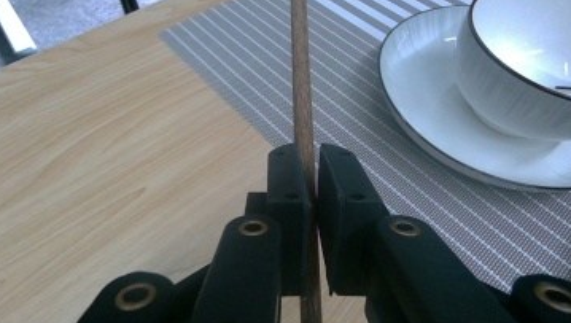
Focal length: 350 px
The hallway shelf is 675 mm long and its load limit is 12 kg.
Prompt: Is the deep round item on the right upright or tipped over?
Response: It is upright.

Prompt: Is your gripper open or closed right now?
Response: It is closed on a thin brown stick.

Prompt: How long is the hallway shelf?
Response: 675 mm

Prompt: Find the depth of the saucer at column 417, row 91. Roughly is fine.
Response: 27 centimetres

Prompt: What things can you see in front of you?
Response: A thin brown stick, a bowl or cup, a saucer, a striped placemat and a table.

